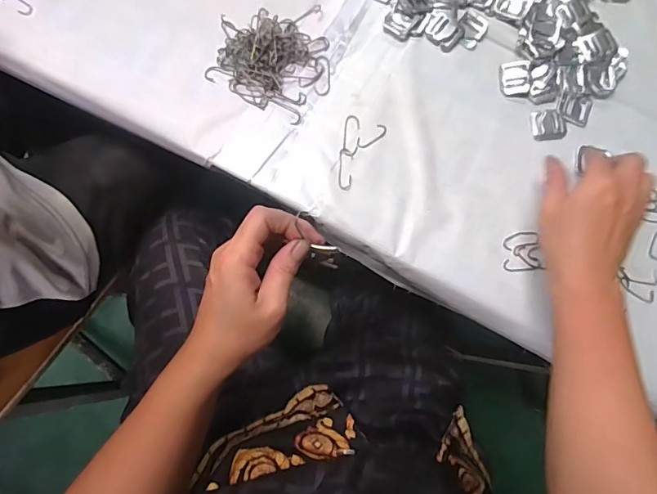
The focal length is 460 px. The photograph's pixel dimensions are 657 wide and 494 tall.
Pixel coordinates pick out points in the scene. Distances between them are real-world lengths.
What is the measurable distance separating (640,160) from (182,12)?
0.462 m

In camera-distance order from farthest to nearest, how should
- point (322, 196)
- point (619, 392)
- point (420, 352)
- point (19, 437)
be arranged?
point (19, 437), point (420, 352), point (322, 196), point (619, 392)

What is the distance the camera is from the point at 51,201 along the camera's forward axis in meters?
0.515

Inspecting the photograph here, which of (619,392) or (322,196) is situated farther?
(322,196)

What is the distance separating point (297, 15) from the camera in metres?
0.490

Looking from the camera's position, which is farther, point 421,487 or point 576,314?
point 576,314

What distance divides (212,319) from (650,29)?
546 mm

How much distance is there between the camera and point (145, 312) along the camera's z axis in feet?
1.652

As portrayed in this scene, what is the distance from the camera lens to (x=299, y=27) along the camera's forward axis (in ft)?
1.597

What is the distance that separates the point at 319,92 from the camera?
0.474 metres

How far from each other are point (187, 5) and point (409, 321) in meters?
0.445

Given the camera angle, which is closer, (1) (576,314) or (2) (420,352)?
(1) (576,314)

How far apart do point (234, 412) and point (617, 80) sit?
0.520 meters

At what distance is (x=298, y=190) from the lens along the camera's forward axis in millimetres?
454

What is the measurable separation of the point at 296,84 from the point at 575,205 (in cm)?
28.7

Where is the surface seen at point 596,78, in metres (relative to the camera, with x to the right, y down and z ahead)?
(0.277, -0.174, 0.474)

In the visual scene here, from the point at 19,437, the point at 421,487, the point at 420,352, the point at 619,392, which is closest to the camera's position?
the point at 421,487

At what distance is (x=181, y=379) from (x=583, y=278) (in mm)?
308

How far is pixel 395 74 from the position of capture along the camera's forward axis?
18.85 inches

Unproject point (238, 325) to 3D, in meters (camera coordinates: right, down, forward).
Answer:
(-0.061, 0.052, 0.307)

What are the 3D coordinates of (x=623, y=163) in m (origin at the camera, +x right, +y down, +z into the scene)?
(0.246, -0.070, 0.382)

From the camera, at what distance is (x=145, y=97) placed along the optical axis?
0.467m

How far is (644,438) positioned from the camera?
1.049 feet
